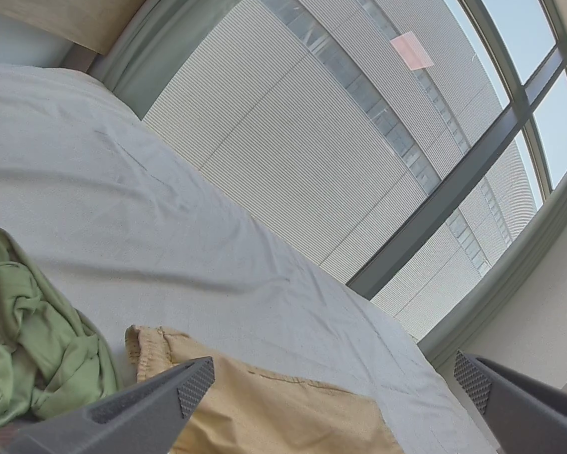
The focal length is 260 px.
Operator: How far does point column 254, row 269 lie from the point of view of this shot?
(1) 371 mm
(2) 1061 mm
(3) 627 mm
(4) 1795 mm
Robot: (3)
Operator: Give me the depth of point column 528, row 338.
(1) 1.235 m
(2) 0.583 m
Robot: (1)
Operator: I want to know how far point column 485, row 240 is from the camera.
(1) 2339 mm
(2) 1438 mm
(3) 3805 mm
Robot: (2)
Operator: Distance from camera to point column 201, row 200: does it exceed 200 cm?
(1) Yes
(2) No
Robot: (2)
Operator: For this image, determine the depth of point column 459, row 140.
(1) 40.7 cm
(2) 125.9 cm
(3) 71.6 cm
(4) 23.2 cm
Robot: (2)
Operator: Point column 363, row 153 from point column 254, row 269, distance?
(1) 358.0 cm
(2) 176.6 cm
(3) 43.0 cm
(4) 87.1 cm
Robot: (4)
